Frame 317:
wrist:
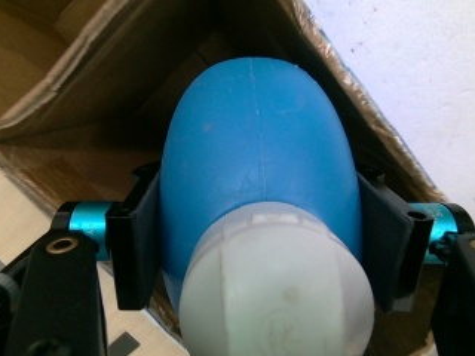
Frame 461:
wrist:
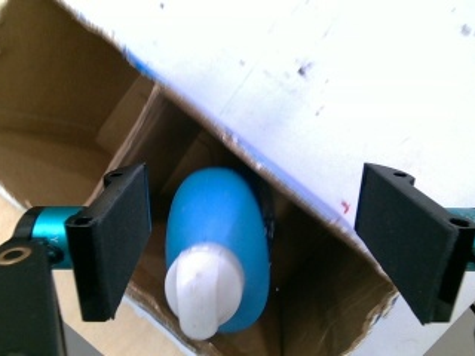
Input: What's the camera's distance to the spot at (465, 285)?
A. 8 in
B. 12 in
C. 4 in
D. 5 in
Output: B
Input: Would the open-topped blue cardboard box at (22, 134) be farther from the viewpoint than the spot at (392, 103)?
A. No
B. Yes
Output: A
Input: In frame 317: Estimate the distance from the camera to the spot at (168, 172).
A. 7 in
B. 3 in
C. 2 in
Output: B
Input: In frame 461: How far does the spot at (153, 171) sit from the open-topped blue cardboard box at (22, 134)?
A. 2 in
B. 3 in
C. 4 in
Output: C
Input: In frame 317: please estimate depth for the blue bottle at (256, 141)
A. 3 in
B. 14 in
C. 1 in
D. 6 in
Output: A
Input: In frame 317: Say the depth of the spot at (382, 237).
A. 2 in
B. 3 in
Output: B
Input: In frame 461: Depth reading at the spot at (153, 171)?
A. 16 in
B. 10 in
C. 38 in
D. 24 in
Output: B
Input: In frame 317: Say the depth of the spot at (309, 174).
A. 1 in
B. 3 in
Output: B
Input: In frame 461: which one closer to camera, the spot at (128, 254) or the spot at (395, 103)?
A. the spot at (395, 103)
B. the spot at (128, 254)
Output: B
